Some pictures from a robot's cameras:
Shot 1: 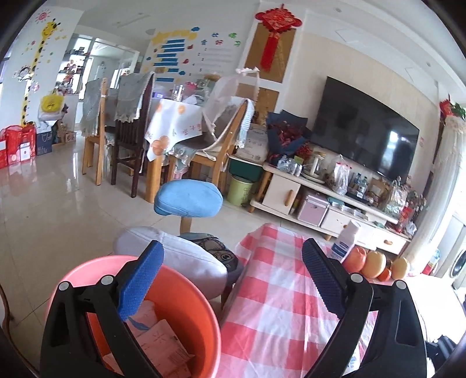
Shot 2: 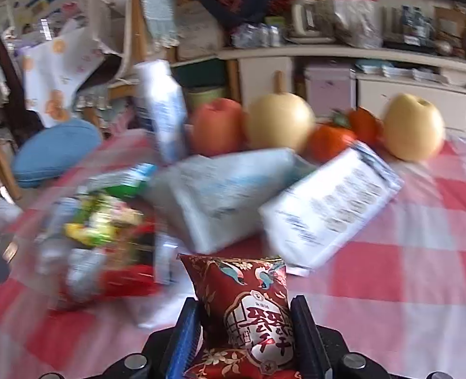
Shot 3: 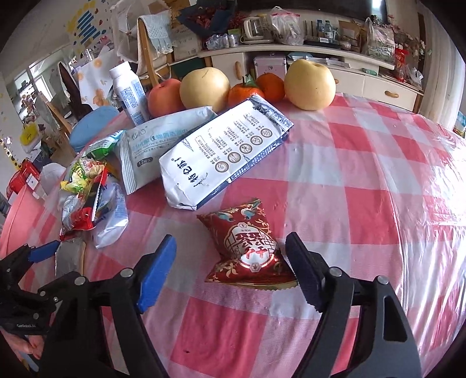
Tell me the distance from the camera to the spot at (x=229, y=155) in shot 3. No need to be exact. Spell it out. fifteen centimetres
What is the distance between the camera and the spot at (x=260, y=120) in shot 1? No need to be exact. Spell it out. one hundred sixty centimetres
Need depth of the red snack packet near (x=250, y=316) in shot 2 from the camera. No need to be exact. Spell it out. ten centimetres
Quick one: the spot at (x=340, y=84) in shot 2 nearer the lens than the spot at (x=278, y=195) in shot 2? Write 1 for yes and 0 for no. 0
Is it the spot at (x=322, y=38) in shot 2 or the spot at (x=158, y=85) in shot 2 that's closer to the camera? the spot at (x=158, y=85) in shot 2
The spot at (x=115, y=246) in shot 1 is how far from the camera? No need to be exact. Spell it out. thirty-two centimetres
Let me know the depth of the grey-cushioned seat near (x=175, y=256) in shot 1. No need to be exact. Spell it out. thirty-two centimetres
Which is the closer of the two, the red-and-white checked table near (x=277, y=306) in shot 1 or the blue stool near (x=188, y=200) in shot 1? the red-and-white checked table
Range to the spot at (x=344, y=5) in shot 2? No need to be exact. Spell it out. one hundred three centimetres
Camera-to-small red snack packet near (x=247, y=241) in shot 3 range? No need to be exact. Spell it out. ten centimetres
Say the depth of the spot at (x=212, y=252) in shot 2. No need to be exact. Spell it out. twenty-two centimetres
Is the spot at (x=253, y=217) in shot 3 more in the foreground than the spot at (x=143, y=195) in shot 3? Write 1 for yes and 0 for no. 1
